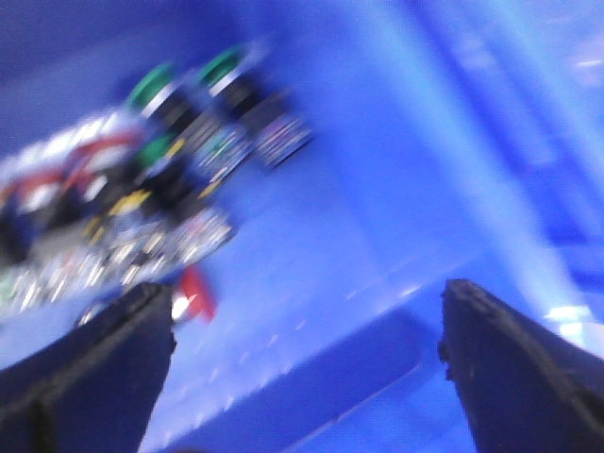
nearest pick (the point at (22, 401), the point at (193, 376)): the point at (22, 401)
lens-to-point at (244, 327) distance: 11.9 inches
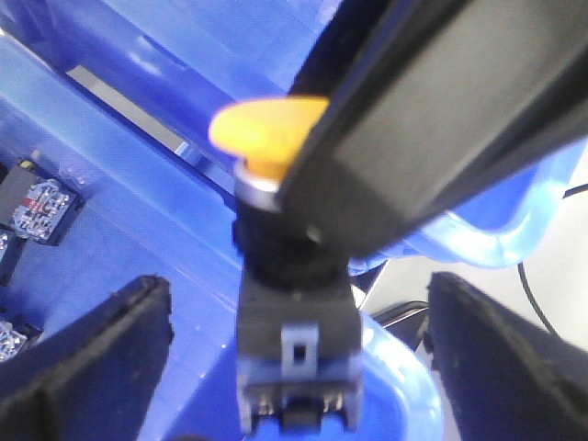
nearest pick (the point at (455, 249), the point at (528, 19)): the point at (528, 19)
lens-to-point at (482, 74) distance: 3.2 inches
